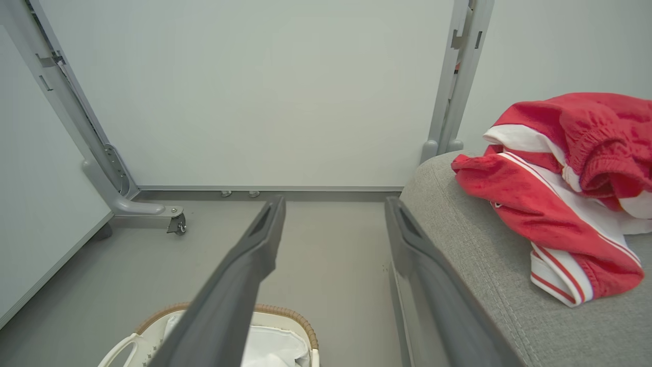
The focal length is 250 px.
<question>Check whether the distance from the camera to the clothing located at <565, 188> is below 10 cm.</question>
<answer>nope</answer>
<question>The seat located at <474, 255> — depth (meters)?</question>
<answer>Close to 0.258 m.</answer>
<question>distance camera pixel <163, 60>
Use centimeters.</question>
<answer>Pixel <163, 60> sits about 58.2 cm away.</answer>
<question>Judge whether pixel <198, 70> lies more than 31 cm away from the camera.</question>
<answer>yep</answer>
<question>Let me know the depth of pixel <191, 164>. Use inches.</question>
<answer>It's roughly 29.2 in from the lens.</answer>
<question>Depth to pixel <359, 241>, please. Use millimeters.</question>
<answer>Pixel <359, 241> sits about 662 mm away.</answer>
